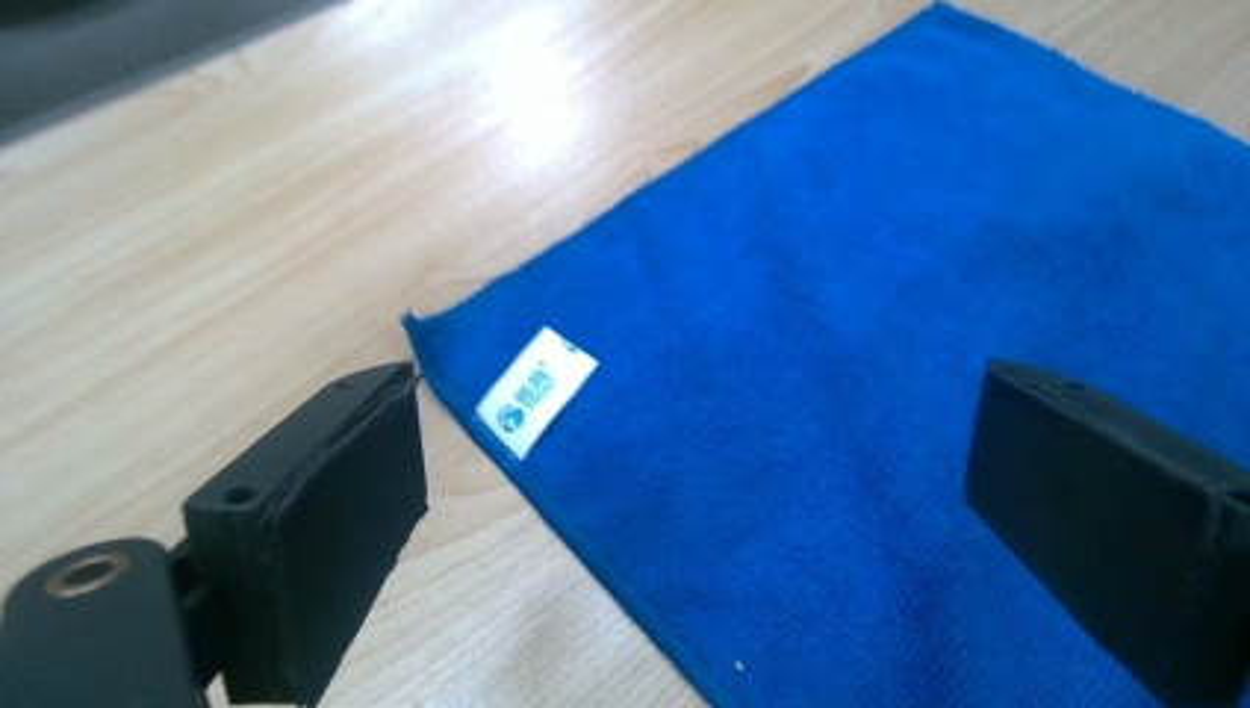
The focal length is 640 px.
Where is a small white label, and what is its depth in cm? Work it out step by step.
Pixel: (549, 373)
Edge pixels: (497, 436), (570, 344)
Size in pixels = √((570 − 497)² + (436 − 344)²) = 117 px
Actual size ≈ 3.6 cm
Depth = focal length × actual size ÷ size in pixels = 640 × 3.6 ÷ 117 = 19.7 cm
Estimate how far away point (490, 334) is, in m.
0.201
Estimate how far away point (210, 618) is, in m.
0.061
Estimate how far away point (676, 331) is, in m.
0.201
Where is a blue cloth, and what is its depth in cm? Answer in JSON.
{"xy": [965, 210], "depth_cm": 23.0}
